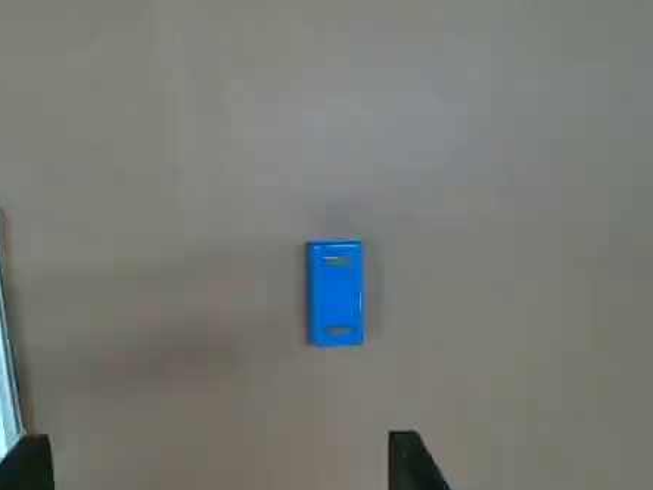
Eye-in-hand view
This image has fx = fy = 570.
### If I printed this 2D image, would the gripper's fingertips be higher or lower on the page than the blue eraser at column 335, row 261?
lower

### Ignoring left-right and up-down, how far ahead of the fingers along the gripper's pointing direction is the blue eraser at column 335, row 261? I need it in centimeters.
roughly 42.9 centimeters

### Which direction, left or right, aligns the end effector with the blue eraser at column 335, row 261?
right

